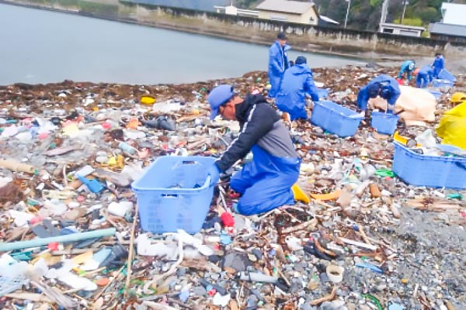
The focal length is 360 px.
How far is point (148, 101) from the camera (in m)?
8.789
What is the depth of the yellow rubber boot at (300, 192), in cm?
405.1
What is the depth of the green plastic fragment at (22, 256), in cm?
301.2
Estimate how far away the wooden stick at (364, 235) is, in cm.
361.9
